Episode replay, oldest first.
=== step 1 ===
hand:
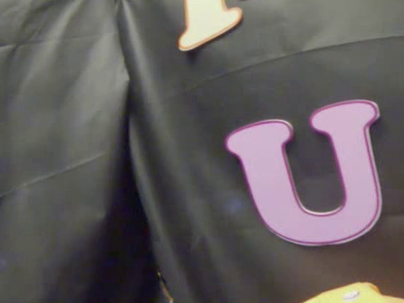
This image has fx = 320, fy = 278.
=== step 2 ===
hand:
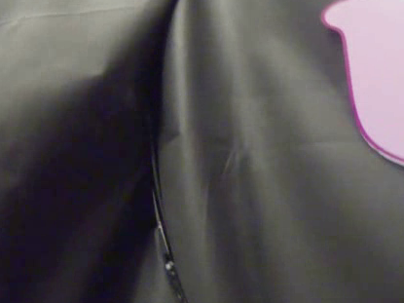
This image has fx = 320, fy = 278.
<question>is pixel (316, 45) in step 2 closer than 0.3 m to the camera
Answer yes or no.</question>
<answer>no</answer>
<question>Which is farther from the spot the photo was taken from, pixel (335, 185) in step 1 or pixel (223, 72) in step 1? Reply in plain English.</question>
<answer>That's pixel (223, 72) in step 1.</answer>
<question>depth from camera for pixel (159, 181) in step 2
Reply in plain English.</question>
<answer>The depth is 0.449 m.</answer>
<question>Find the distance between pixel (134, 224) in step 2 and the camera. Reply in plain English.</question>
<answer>Around 0.412 m.</answer>
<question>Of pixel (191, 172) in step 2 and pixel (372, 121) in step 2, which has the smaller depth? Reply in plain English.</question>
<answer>Pixel (372, 121) in step 2 is nearer the lens.</answer>
